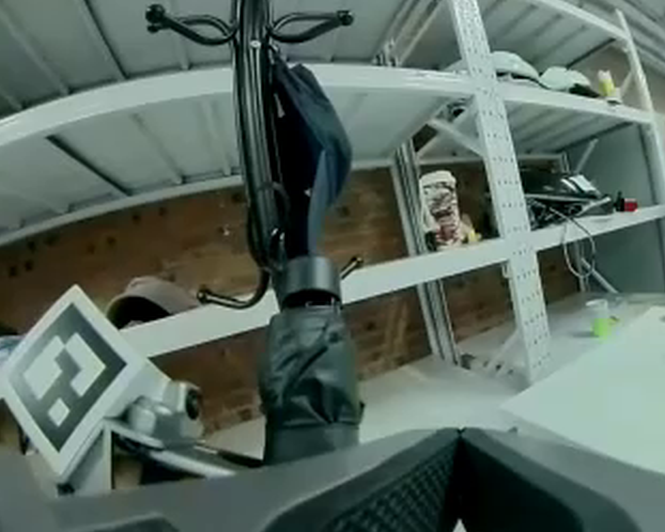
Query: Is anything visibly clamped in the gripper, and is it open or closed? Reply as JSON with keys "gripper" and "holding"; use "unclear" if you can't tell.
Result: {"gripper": "unclear", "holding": "unclear"}
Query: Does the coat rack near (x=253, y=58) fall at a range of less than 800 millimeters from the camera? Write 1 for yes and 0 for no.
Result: 1
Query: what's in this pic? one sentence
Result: A wrist-camera view of a black coat rack with dark items on it, in front of white metal shelves holding assorted items.
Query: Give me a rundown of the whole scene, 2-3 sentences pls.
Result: A black coat rack with curved hooks stands in front of white metal shelving, with dark fabric hanging from it. The shelves hold assorted items, including a cap and some dark equipment with cables, and there's a brown wall behind. A square black-and-white marker is at the lower left, and a dark gripper part fills the bottom edge.
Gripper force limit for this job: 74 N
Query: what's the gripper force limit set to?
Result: The gripper force limit is 74 N.
